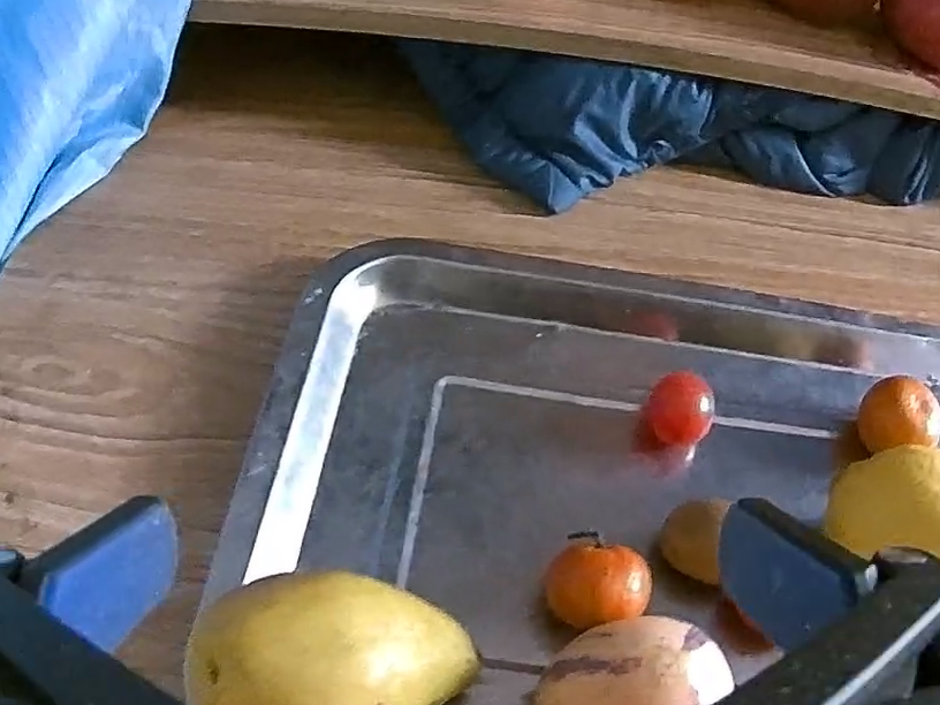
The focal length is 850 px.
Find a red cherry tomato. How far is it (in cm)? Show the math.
Location: (680, 406)
Opposite edges: (679, 371), (679, 445)
Span in pixels = 445 − 371 = 74 px
Actual span ≈ 2.6 cm
Distance from the camera = focal length × actual span ÷ span in pixels = 850 × 2.6 ÷ 74 = 29.9 cm
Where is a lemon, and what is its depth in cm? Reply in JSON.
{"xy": [930, 499], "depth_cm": 22.8}
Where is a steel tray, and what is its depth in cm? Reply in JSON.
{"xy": [449, 411], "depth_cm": 30.2}
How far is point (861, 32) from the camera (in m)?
0.372
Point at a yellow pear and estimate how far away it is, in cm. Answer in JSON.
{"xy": [309, 650], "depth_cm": 19.2}
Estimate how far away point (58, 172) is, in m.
0.344
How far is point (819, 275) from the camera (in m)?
0.361
